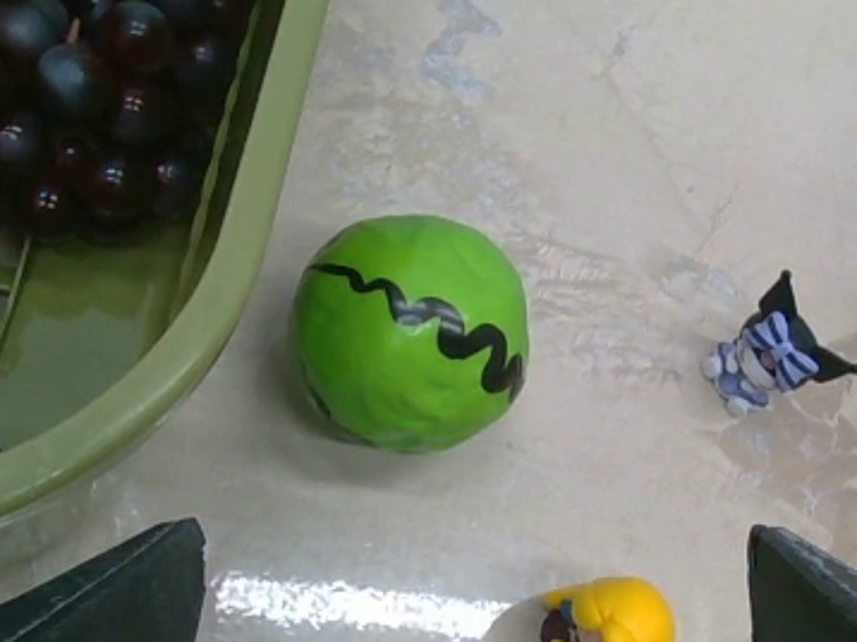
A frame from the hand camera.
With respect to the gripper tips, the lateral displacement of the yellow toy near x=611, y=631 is 3.7 cm right.
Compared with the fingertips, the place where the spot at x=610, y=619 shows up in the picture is lower.
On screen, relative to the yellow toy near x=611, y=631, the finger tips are higher.
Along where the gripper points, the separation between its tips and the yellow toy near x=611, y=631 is 6.2 cm.
